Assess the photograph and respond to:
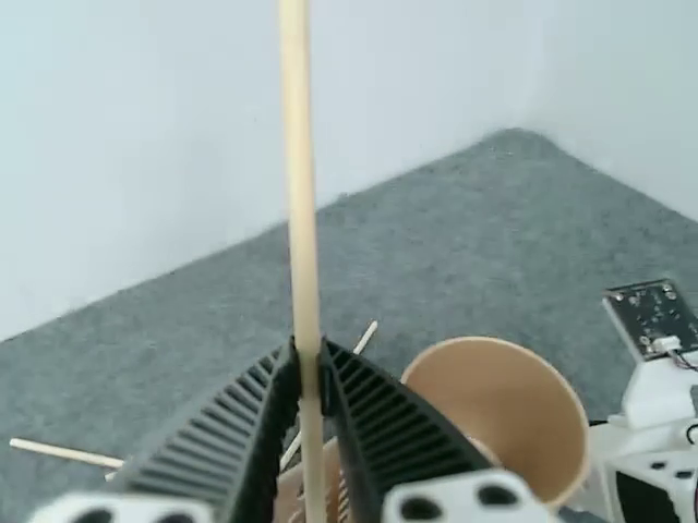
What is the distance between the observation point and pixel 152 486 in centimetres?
7.9

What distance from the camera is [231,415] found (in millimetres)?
93

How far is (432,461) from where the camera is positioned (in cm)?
8.4
